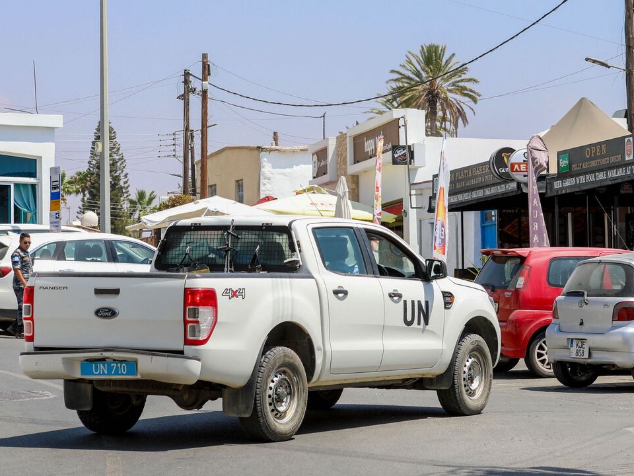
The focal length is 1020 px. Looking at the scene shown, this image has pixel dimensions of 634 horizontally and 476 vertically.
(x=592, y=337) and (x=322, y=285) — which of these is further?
(x=592, y=337)

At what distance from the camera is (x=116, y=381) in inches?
304

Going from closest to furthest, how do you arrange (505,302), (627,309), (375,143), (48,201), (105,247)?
1. (627,309)
2. (505,302)
3. (105,247)
4. (48,201)
5. (375,143)

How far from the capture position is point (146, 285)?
7462 millimetres

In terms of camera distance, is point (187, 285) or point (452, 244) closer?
point (187, 285)

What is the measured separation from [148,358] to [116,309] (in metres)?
0.47

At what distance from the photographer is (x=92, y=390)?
8.04 metres

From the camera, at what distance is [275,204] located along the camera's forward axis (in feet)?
91.5

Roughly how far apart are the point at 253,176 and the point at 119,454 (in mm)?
45213

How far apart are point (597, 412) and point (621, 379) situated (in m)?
3.86

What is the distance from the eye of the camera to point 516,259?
13660mm

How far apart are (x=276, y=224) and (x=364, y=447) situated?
1999 mm

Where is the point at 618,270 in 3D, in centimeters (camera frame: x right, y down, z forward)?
(347, 38, 1164)

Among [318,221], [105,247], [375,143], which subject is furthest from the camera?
[375,143]

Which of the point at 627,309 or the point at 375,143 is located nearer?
the point at 627,309

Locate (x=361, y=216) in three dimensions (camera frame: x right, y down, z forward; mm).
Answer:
(1285, -618, 29303)

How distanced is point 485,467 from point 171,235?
368 cm

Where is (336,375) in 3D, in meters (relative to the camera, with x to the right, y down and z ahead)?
(0.16, 1.13, 8.43)

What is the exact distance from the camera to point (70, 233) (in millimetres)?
19303

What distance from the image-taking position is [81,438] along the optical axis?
833 cm

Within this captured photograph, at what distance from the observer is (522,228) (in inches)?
1094

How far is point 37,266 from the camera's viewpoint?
18.0m

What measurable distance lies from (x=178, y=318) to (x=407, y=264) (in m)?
2.80
